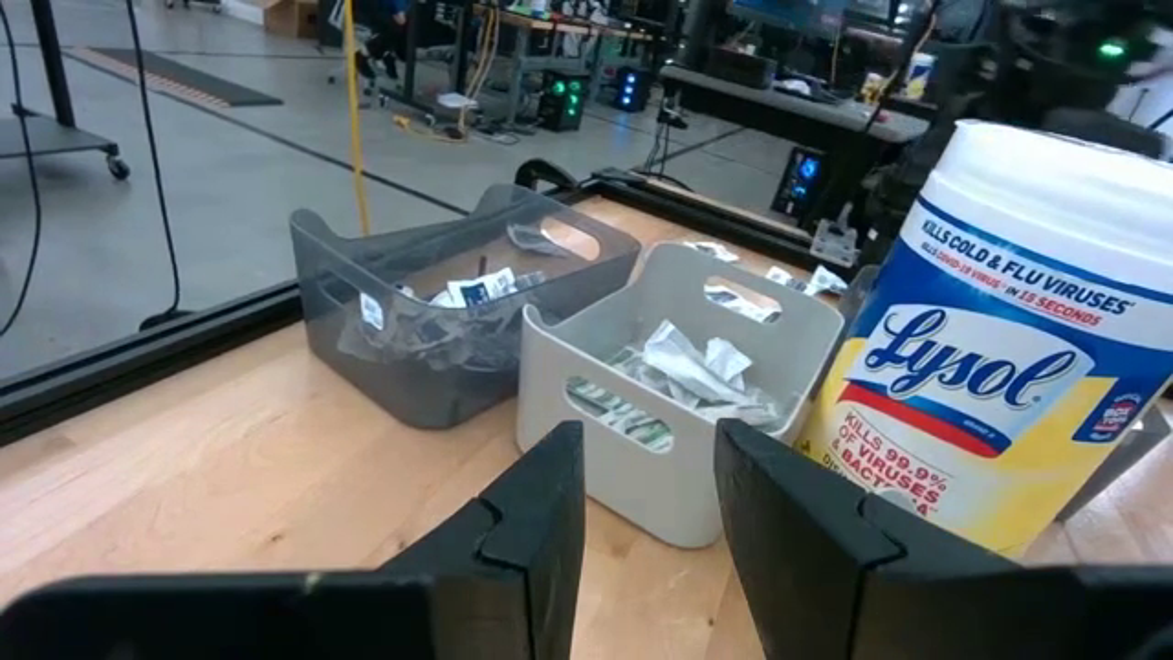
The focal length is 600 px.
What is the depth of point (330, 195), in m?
2.498
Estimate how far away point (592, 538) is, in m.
0.280
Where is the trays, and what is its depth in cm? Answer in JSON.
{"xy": [653, 495], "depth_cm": 28.5}
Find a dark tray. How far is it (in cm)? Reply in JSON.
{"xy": [431, 314], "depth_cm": 28.0}
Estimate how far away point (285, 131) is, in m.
3.039
